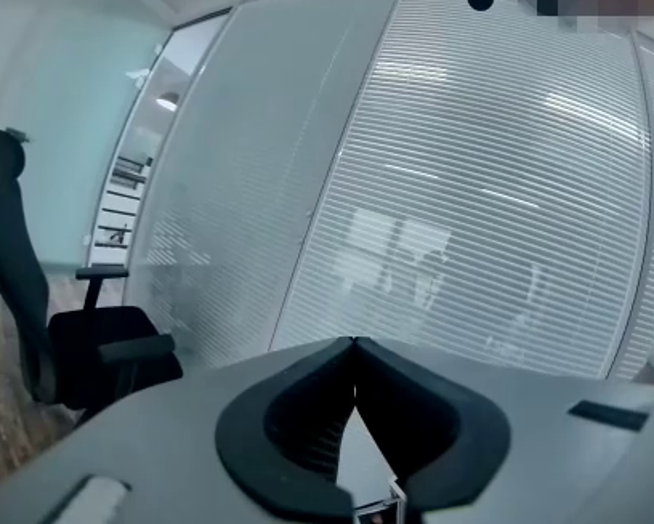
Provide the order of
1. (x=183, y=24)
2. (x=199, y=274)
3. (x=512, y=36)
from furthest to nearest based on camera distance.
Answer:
(x=183, y=24) → (x=199, y=274) → (x=512, y=36)

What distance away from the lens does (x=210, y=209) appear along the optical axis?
1036 millimetres

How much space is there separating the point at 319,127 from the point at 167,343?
36.96 inches

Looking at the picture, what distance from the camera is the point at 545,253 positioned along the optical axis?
545 mm

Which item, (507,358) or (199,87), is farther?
(199,87)

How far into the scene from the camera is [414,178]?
2.281 ft

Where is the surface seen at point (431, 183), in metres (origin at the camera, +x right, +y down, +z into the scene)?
(0.323, -0.237, 0.674)

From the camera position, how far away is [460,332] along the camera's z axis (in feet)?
2.124

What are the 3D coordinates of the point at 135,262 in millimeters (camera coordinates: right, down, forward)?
(-1164, 35, 1296)

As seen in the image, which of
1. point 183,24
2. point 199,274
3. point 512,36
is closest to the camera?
point 512,36

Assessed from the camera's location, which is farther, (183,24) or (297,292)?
(183,24)

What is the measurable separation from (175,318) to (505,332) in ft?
4.524

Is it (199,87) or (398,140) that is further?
(199,87)

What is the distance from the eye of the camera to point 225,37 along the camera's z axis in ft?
3.557

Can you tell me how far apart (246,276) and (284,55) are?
103.7 cm

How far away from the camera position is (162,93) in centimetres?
169.7

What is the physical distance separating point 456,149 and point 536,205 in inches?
11.86

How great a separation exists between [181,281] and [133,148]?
1.768 metres

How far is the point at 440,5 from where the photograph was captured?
1.995 feet

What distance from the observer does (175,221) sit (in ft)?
3.741

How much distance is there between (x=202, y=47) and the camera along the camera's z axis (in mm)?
1370

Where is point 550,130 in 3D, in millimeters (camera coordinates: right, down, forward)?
(706, -392, 509)

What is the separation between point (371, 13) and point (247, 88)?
2.259 feet
